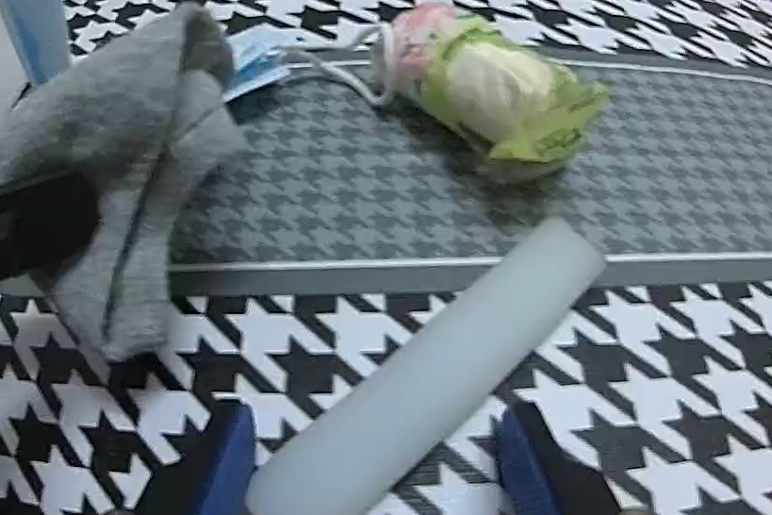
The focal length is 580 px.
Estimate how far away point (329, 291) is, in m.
0.155
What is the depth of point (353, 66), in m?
0.223
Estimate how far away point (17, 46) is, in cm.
16.3
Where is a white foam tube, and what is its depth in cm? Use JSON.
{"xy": [336, 471], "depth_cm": 11.4}
